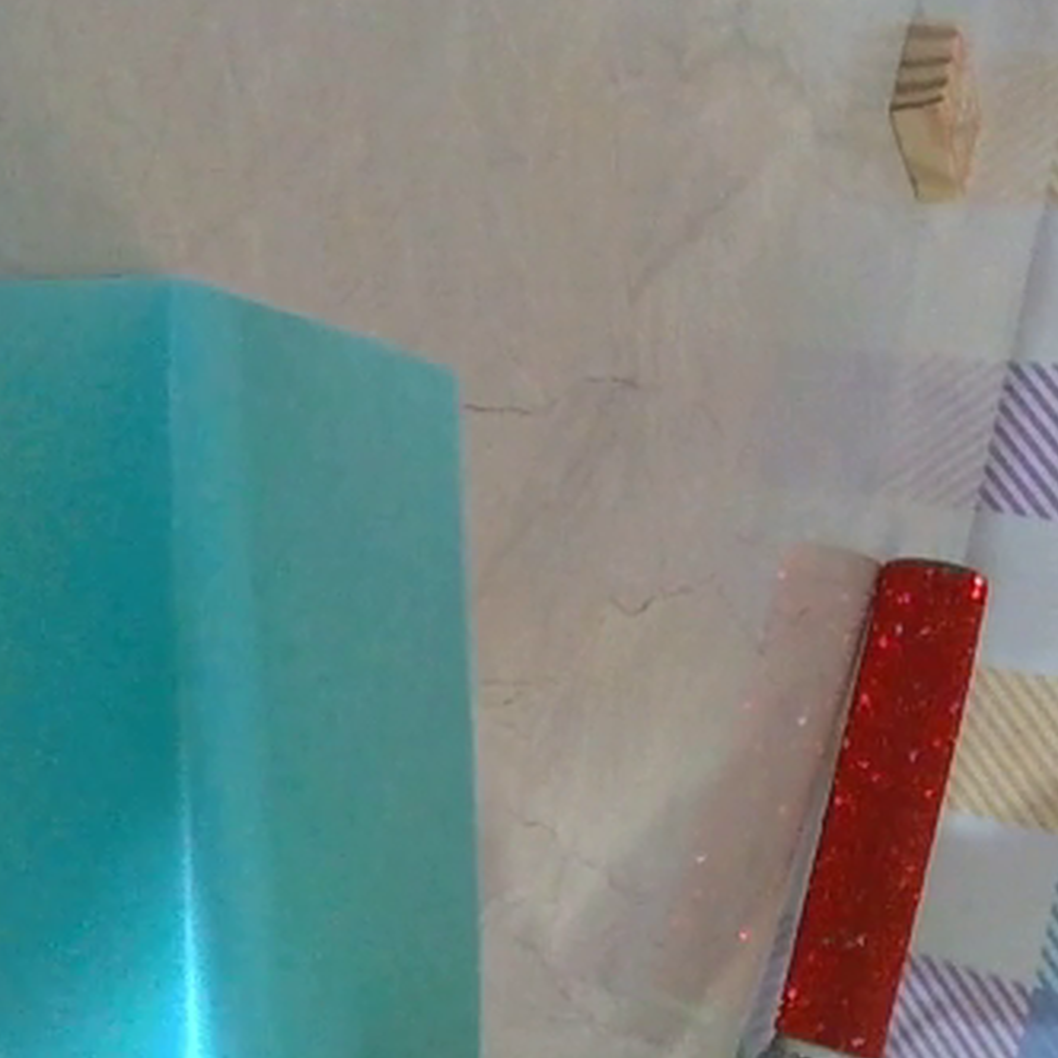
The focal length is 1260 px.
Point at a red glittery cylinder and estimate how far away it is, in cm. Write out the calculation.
Pixel: (916, 667)
Opposite edges: (828, 1046), (939, 562)
Apparent span = √((939 − 828)² + (1046 − 562)²) = 497 px
True span ≈ 18.4 cm
Depth = focal length × true span ÷ apparent span = 1260 × 18.4 ÷ 497 = 46.6 cm
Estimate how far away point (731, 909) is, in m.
0.40
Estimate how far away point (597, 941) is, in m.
0.31
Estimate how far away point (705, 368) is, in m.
0.29
